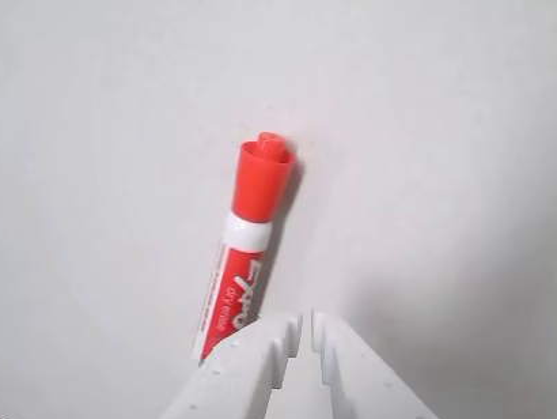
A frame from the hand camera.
please estimate depth for the spot at [343, 308]
a. 18 centimeters
b. 64 centimeters
c. 34 centimeters

a.

If you stretched a string from the spot at [287, 293] straight to the spot at [38, 333], how long would it be?
a. 18 centimeters
b. 13 centimeters
c. 26 centimeters

b.

From the camera, how far is the spot at [287, 293]?
a. 18 centimeters
b. 12 centimeters
c. 29 centimeters

a.

Is the camera more than 9.7 centimeters away from the spot at [15, 112]?
a. Yes
b. No

a.

Can you tell how far the spot at [38, 333] is from the camera?
a. 12 centimeters
b. 3 centimeters
c. 23 centimeters
d. 6 centimeters

c.

How far apart, point to point, are the spot at [15, 112] and the spot at [271, 290]?
a. 12 centimeters
b. 17 centimeters

a.

